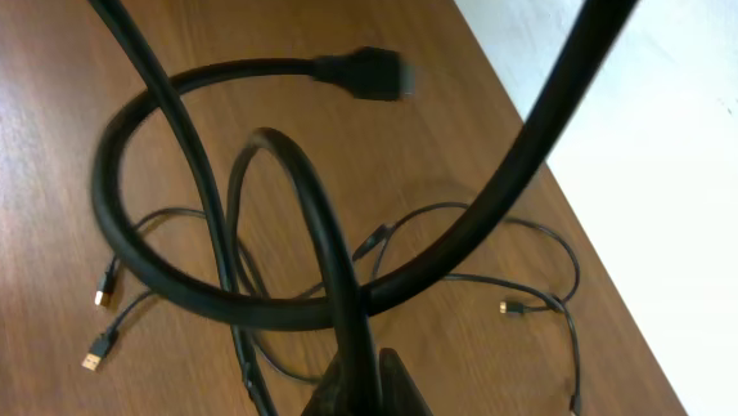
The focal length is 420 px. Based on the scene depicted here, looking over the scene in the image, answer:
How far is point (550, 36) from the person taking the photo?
0.535m

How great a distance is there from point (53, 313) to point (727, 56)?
674 millimetres

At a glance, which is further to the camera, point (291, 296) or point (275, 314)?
point (291, 296)

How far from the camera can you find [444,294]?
0.500 m

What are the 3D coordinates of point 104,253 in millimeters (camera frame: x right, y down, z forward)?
(-276, 47, 434)

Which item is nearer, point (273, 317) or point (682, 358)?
point (273, 317)

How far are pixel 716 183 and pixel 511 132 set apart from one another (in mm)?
260

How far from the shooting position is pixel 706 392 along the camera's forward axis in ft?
1.584

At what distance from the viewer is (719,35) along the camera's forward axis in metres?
0.373

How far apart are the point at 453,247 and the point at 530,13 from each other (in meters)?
0.582

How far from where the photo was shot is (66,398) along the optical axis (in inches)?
15.02

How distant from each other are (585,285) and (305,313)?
0.559m

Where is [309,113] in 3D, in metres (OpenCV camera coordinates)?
(-0.078, -0.123, 0.549)

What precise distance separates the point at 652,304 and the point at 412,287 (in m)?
0.567

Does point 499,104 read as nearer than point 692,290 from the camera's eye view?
No

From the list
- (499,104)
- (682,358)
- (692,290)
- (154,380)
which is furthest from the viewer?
(499,104)

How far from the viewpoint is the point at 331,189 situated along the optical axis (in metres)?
0.517

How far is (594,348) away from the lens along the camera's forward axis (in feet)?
1.698

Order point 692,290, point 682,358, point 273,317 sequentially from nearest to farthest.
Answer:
point 273,317 → point 692,290 → point 682,358

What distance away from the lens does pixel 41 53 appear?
497 millimetres

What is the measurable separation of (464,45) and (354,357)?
661 mm

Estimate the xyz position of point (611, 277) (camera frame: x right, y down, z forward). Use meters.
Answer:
(0.329, 0.094, 0.560)

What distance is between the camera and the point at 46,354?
390 mm
